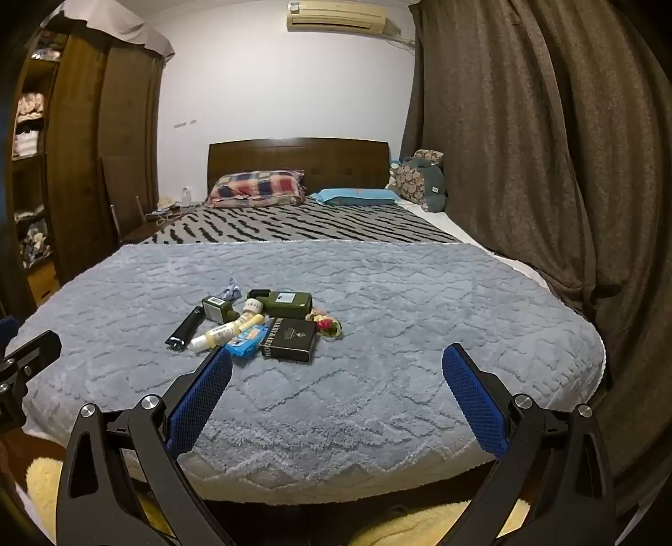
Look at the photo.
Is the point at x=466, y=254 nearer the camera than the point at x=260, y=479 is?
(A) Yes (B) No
B
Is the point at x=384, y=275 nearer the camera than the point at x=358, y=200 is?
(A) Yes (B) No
A
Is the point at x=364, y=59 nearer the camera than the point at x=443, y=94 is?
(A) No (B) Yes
A
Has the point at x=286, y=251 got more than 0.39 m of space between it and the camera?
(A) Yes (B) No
A
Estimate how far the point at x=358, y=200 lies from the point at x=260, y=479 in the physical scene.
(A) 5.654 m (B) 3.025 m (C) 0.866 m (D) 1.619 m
D
